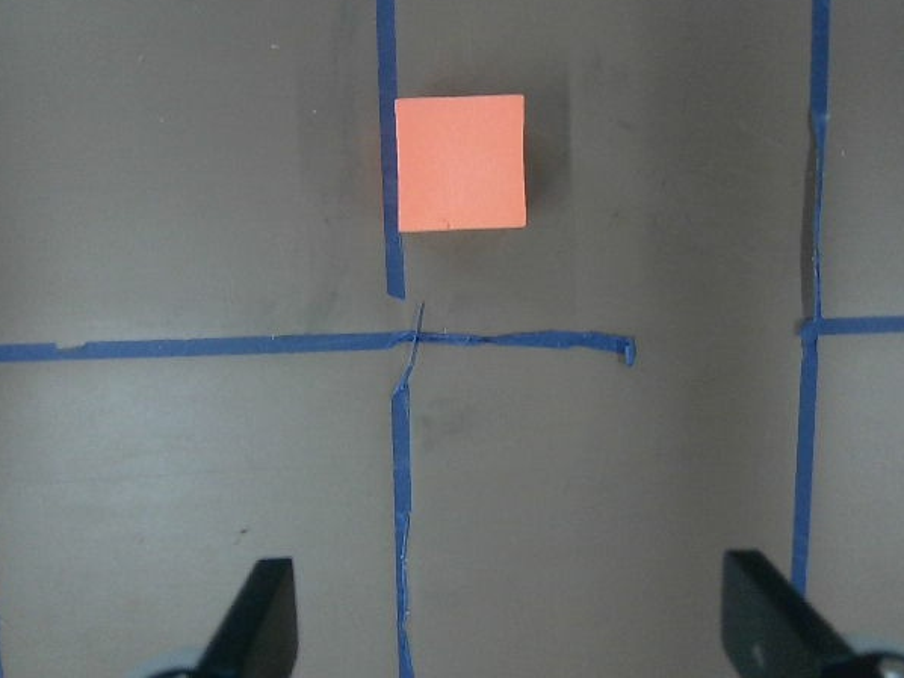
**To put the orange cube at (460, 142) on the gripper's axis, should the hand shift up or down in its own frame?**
Up.

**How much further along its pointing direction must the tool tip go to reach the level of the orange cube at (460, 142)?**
Roughly 17.8 cm.

